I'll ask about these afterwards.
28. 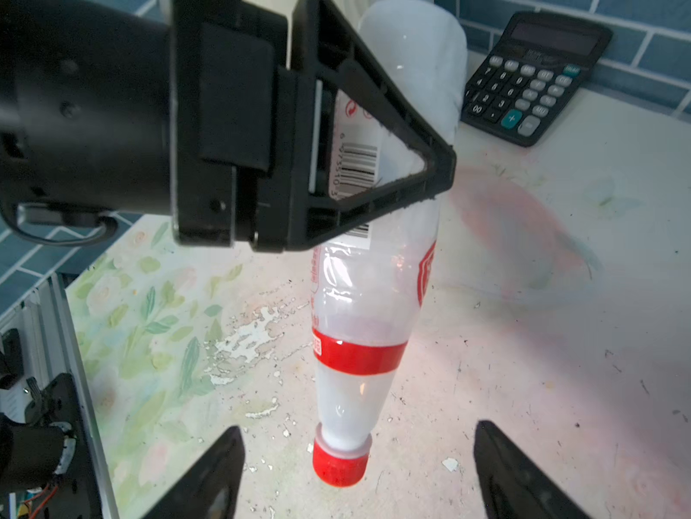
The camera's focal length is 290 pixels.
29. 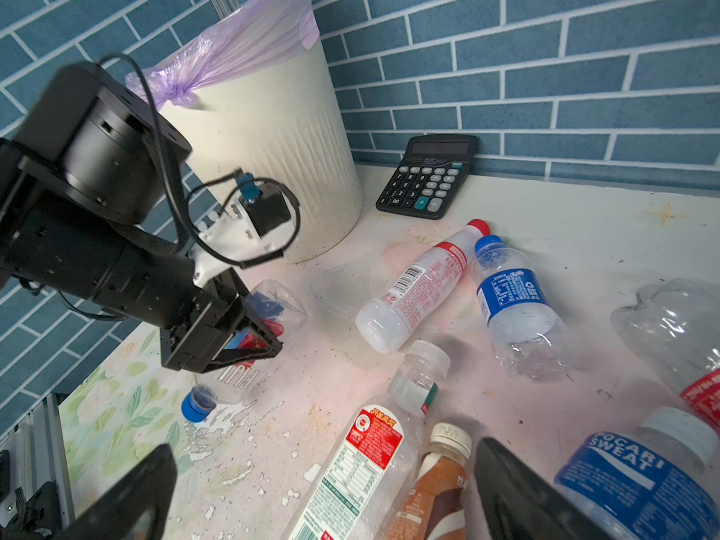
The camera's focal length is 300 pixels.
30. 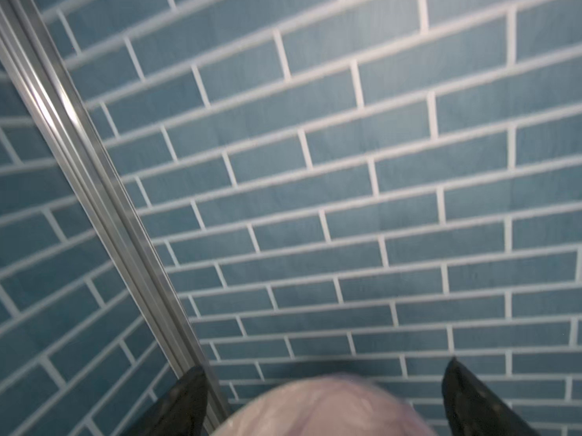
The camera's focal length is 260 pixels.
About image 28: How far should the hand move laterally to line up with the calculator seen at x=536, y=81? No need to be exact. 9 inches to the right
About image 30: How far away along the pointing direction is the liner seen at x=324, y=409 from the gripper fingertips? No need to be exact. 5 inches
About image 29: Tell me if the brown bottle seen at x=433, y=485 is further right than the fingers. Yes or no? yes
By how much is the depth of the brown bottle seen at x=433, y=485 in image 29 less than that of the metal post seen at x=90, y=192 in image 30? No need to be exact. 3 inches
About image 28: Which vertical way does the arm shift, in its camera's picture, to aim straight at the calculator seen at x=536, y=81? up
